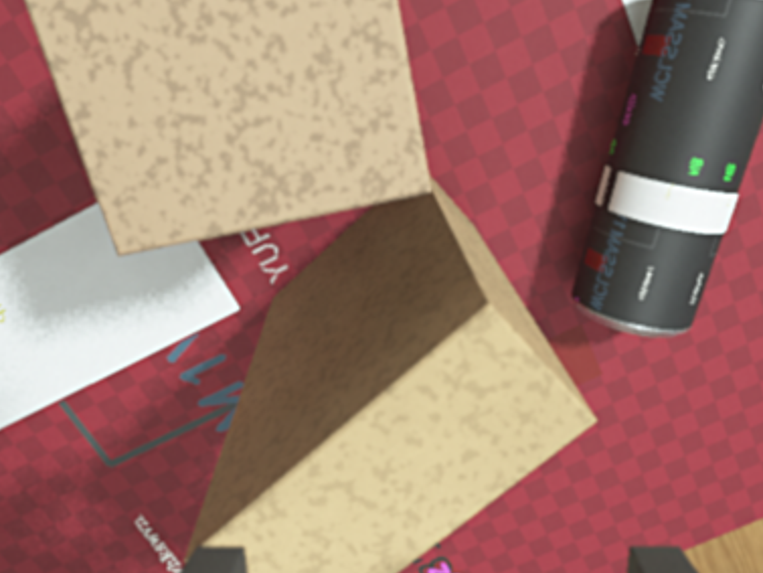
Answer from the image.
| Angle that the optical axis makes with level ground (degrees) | 72° |
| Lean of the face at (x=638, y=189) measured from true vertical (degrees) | 42° |
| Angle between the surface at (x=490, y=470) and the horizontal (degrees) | 0° |
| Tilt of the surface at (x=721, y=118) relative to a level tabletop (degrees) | 0° |
